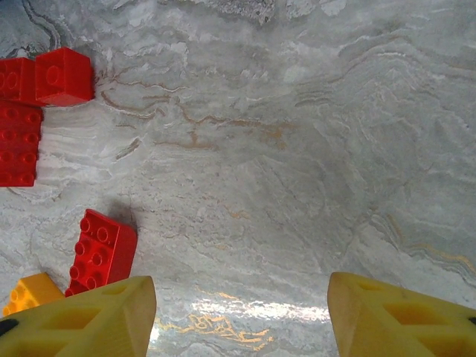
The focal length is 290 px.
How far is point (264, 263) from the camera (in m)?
0.15
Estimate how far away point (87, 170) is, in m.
0.21
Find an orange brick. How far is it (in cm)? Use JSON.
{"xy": [26, 294], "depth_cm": 20.8}
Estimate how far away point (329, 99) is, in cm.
14.4
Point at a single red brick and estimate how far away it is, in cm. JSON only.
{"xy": [100, 249], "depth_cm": 17.8}
